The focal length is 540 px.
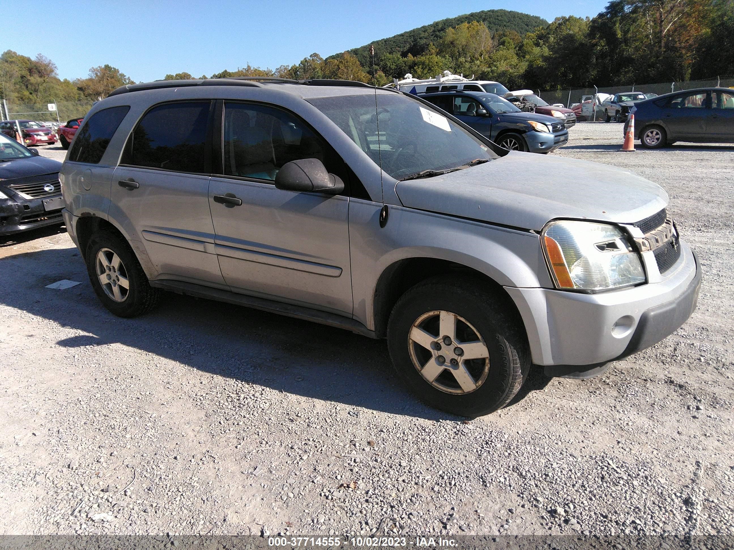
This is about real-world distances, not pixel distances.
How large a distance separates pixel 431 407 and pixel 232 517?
1.29m

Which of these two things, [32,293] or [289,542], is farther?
[32,293]

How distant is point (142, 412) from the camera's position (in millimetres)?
3355

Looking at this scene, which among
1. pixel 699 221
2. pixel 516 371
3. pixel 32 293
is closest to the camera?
pixel 516 371

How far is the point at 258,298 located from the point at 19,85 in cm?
8385

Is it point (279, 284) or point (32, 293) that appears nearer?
point (279, 284)

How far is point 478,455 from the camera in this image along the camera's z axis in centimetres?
279

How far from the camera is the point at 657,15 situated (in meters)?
52.7

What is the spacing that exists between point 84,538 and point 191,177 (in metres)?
2.46

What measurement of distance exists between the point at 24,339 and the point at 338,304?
2905 millimetres

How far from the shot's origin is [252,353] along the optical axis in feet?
13.3

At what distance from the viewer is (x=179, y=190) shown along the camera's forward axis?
13.1 ft

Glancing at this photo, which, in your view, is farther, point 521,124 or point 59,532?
point 521,124

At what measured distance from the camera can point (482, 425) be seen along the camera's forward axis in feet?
9.96

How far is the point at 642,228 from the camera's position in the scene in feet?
9.45

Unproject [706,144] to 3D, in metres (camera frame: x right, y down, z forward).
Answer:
(9.50, -3.67, 15.18)

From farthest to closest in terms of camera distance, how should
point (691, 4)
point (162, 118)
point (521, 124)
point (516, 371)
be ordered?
point (691, 4) → point (521, 124) → point (162, 118) → point (516, 371)

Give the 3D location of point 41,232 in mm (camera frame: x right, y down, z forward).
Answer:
(-5219, -683, 8695)

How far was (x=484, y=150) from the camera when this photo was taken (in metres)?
4.13

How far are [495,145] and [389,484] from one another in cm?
293

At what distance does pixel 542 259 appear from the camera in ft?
8.78

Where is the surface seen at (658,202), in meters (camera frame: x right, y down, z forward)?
(1.70, -0.43, 3.16)

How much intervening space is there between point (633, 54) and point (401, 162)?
59.3 metres
